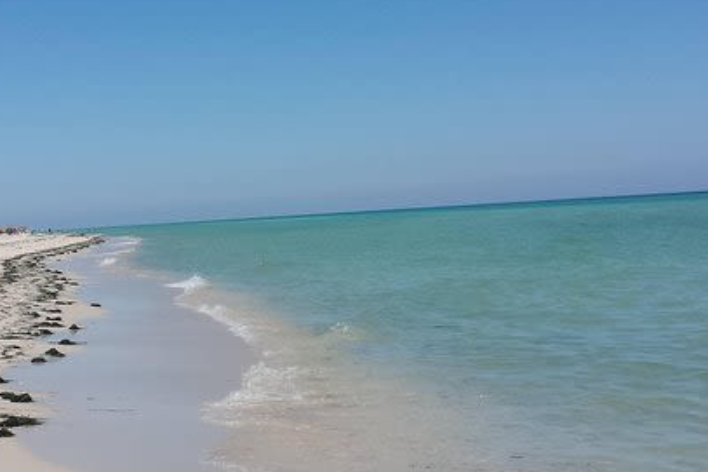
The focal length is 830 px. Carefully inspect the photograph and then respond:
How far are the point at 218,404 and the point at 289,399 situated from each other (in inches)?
39.5

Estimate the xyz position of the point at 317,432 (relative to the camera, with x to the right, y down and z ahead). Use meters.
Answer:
(-0.44, 2.29, 9.78)

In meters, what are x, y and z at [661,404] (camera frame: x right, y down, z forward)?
(3.73, 2.05, 10.70)

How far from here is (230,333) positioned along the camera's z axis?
18.6 m

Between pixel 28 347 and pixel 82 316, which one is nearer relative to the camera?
pixel 28 347

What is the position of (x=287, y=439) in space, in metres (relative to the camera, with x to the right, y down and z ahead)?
(-0.77, 2.30, 9.48)

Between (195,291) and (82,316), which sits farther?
(195,291)

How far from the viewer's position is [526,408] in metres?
10.8

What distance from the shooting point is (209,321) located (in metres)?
21.0

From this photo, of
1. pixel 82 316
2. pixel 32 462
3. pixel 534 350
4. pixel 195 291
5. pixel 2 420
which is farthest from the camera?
pixel 195 291

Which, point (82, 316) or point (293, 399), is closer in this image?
point (293, 399)

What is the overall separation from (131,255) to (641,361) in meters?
56.4

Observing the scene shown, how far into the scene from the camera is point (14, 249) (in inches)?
2669

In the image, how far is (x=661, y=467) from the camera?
27.2ft

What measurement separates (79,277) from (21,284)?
7415 millimetres

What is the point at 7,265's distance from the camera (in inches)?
1751

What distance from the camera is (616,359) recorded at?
13831mm

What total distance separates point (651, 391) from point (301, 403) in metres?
4.61

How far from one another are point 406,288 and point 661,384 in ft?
52.0

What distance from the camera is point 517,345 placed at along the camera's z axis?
1566cm

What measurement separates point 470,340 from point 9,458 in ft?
32.7

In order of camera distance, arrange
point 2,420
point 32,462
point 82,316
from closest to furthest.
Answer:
point 32,462 < point 2,420 < point 82,316

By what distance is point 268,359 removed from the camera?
15.1 meters
